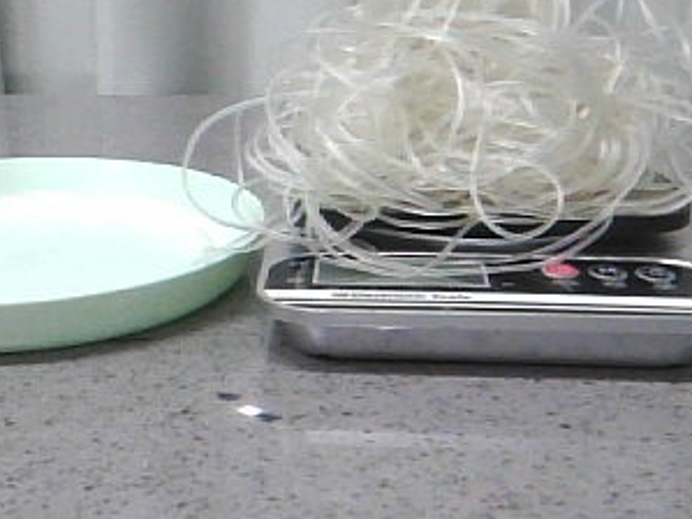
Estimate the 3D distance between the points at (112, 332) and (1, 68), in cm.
51.6
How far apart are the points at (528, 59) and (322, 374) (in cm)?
11.9
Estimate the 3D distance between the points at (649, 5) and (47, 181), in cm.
50.4
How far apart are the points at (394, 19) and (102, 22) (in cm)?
43.0
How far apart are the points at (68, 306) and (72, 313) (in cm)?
0.3
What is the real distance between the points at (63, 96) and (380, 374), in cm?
54.4
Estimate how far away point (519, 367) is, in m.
0.337
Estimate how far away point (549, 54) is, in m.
0.356
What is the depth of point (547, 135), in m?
0.358
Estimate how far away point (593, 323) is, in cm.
32.3
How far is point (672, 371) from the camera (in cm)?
33.8
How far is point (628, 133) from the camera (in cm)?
38.0
